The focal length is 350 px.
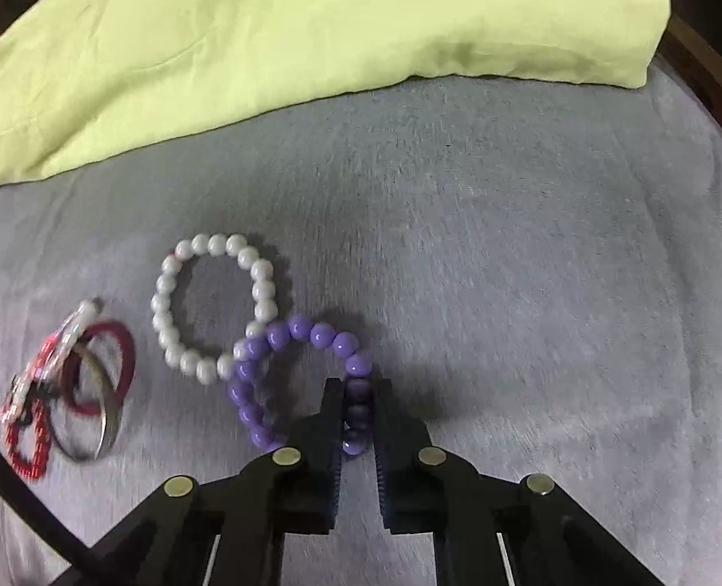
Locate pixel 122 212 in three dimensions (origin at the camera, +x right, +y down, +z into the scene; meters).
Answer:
(-0.145, -0.049, 0.174)

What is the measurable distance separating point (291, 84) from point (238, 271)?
117 mm

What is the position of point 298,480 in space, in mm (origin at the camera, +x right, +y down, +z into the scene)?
(-14, 42, 70)

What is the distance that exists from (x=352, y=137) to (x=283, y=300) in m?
0.096

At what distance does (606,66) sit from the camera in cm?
16.0

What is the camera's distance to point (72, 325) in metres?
0.141

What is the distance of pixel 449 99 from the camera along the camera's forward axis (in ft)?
0.597

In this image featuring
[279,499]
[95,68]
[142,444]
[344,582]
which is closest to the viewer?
[279,499]

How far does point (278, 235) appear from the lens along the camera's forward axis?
156 millimetres

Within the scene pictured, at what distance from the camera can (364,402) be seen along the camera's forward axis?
4.76 inches

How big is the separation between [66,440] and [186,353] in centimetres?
10.0

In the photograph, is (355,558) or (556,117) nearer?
(355,558)

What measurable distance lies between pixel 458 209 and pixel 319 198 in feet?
0.212

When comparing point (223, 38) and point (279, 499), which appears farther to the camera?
point (223, 38)

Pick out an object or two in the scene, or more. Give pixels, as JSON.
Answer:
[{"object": "purple bracelet", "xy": [290, 369]}]

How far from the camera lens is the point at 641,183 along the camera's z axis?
0.156 m

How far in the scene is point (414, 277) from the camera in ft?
0.473

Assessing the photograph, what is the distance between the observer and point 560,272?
141 millimetres
